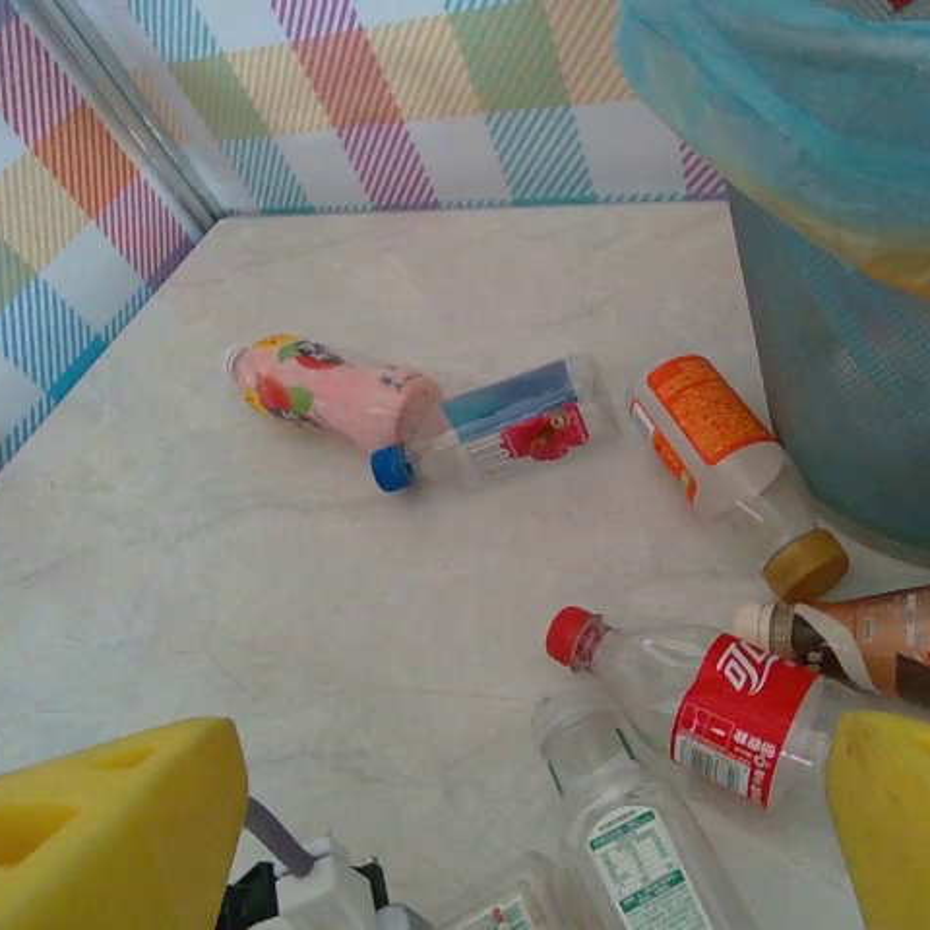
Input: Is it false or true that the blue-capped bottle @ x=512, y=423 lies on the side of the red-label bottle @ x=733, y=708 opposite the right?
Output: true
Input: Which should a helper touch first if told to work through the objects from left to right in this photo, the red-label bottle @ x=733, y=708 or the blue-capped bottle @ x=512, y=423?
Output: the blue-capped bottle
Input: If the true camera distance of the blue-capped bottle @ x=512, y=423 were mistakenly recorded as the distance of the red-label bottle @ x=733, y=708, would the recorded value for the red-label bottle @ x=733, y=708 be too high or too low?
Output: too high
Input: Under the convention that brightness falls off with distance from the lens in a depth image, which object shows up more brightly, the red-label bottle @ x=733, y=708 or the blue-capped bottle @ x=512, y=423?
Output: the red-label bottle
